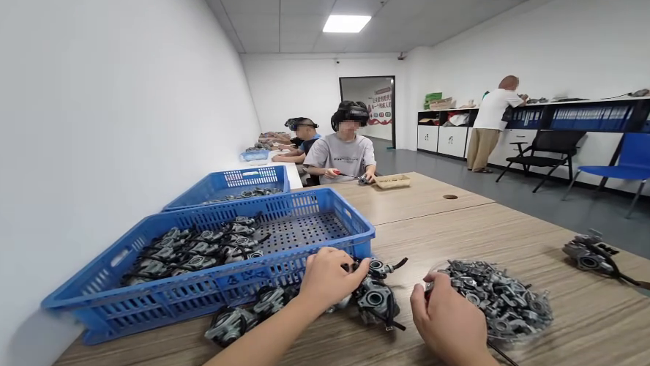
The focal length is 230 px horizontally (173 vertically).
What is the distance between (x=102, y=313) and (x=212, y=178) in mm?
966

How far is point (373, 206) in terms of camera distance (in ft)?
3.24

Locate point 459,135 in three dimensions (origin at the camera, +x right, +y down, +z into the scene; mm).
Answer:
(2666, -1239, 4340)

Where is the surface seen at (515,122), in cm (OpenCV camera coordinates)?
(277.4, -116.5, 312.4)

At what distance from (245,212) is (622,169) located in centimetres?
386.2

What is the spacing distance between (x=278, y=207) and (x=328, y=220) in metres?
0.22

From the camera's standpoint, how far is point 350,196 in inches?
44.93

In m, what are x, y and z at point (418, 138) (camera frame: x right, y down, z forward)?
(2.370, -1.480, 5.644)

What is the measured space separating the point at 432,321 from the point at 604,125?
12.198ft

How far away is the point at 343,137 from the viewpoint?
5.209 feet

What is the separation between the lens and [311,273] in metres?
0.39

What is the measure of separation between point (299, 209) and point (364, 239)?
1.489ft

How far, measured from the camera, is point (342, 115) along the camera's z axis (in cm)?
146.5

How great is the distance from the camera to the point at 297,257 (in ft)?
1.63

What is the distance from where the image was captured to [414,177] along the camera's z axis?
4.032 feet

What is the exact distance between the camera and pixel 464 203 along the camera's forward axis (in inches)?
34.82

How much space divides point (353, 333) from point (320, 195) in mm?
563

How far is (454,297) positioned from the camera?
1.067 feet
